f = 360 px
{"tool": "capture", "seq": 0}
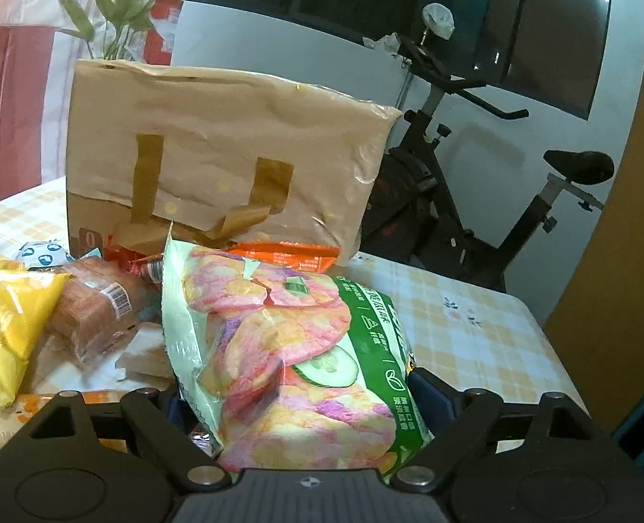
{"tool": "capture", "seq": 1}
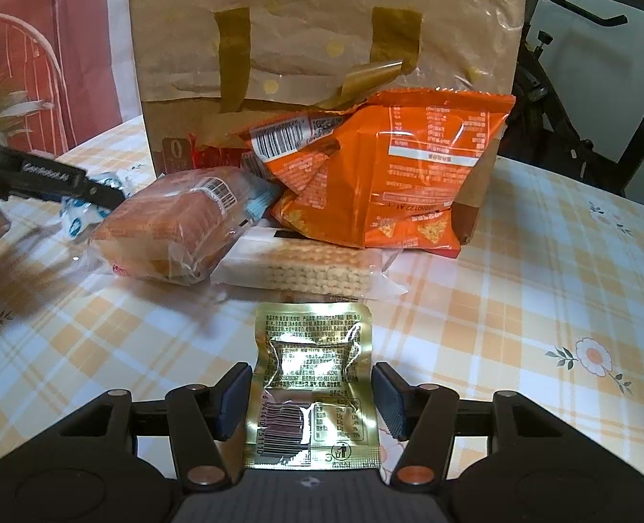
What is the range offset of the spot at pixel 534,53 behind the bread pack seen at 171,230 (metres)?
around 0.735 meters
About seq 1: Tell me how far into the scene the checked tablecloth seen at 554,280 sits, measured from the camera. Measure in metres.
around 0.217 meters
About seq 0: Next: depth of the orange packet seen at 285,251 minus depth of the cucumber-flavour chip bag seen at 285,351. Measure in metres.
around 0.119 meters
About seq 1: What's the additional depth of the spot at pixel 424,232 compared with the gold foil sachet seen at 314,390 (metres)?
around 0.068 meters
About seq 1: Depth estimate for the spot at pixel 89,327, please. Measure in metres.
around 0.178 meters
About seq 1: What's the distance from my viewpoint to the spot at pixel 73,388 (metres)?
around 0.145 meters
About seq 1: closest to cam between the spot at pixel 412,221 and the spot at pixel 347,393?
the spot at pixel 347,393
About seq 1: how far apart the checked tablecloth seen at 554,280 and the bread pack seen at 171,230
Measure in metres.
around 0.250 meters
